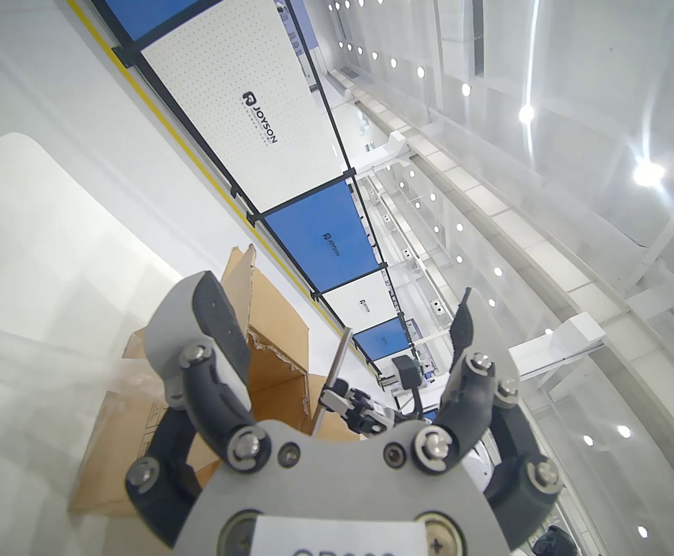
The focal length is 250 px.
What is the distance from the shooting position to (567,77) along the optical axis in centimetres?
353.9

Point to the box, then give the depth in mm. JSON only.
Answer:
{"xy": [274, 337], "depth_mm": 486}

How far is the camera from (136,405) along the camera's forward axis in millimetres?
304

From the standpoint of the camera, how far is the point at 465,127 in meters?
6.28

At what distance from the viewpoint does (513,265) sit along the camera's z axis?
19.518ft

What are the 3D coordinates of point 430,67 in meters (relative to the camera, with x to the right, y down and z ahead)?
(2.195, -5.362, 6.099)

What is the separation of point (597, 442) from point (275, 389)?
7776mm

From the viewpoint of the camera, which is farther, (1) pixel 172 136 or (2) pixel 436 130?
(2) pixel 436 130

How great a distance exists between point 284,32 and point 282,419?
7.454 ft

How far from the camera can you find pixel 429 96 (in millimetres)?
6802

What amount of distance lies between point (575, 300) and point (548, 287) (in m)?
0.70

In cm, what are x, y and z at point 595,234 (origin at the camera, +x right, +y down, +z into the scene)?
(477.1, -84.3, 446.5)

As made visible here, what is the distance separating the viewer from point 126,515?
26.0cm

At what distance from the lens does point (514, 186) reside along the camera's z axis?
18.637ft

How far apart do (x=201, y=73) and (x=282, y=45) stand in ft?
1.98

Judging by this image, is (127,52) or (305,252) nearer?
(127,52)

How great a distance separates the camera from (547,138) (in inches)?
178.35

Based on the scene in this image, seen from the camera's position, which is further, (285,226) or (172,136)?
(285,226)
